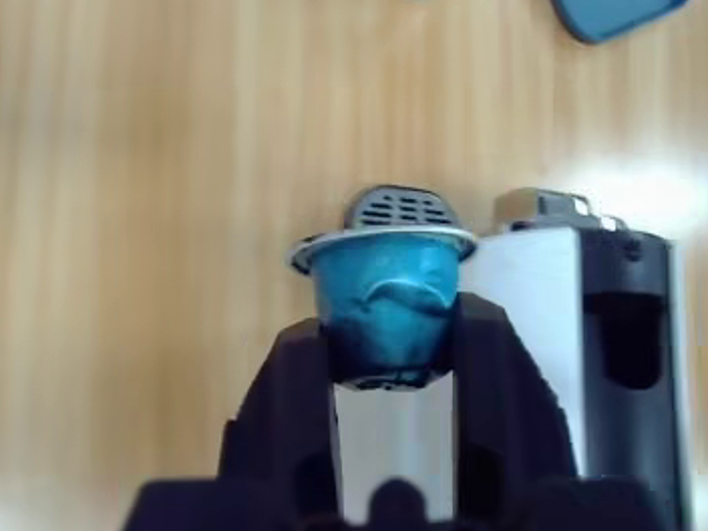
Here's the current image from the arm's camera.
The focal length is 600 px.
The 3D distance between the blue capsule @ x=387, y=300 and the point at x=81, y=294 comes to 289 mm.
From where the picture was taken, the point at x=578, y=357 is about 206 mm away.
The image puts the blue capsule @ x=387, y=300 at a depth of 107 mm.
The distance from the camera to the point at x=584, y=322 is 211 mm.
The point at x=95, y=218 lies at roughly 358 mm from the camera.
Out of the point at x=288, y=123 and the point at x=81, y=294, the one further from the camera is the point at x=288, y=123.
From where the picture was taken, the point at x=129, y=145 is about 372 mm away.
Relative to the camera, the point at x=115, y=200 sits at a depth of 364 mm.
